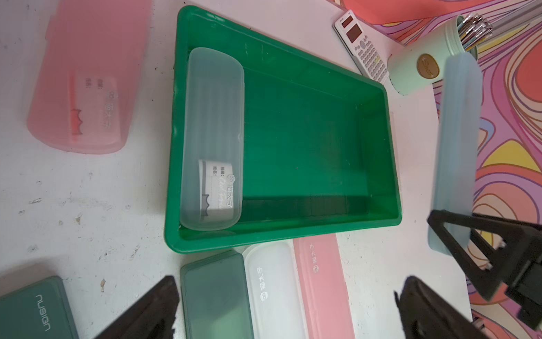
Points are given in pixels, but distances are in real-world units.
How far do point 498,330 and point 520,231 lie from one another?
2.107 feet

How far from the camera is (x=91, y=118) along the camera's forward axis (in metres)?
0.24

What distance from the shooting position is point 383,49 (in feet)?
1.84

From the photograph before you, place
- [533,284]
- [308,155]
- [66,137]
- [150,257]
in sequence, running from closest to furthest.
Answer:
[533,284]
[66,137]
[150,257]
[308,155]

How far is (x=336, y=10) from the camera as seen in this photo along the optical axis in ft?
1.59

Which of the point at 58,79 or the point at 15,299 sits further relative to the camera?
the point at 58,79

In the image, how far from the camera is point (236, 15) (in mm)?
357

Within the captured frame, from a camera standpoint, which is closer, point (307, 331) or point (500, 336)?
point (307, 331)

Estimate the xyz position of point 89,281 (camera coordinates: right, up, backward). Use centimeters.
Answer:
(-16.9, -9.7, -23.5)

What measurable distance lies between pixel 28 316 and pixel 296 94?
37.3 centimetres

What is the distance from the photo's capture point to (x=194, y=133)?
0.28 m

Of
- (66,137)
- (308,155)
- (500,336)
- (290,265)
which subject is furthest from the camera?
(500,336)

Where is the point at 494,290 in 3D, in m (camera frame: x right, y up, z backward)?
(0.198, -0.100, -0.193)

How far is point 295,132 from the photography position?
1.231 feet

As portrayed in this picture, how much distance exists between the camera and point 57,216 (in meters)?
0.23

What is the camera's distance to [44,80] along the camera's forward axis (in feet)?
0.76

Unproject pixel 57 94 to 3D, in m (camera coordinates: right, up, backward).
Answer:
(-0.198, 0.066, -0.229)

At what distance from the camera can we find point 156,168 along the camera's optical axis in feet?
0.90

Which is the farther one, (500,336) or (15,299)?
(500,336)

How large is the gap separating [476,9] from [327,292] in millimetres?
729

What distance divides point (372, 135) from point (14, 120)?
0.48 metres

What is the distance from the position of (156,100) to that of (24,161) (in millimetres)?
125

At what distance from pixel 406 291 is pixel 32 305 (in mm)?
266
